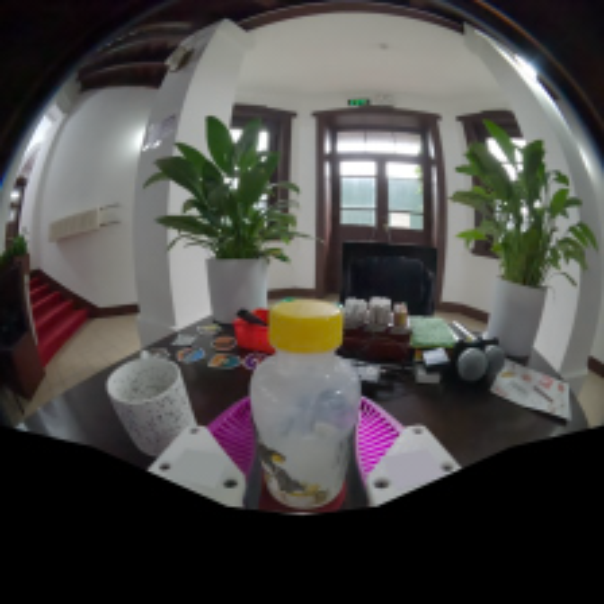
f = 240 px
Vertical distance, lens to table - 20.5 cm
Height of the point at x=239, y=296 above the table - 7.5 cm
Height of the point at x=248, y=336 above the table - 3.5 cm
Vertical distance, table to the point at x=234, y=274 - 12.5 cm
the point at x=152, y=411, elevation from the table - 6.9 cm
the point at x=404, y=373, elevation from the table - 0.0 cm
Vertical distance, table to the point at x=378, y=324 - 4.8 cm
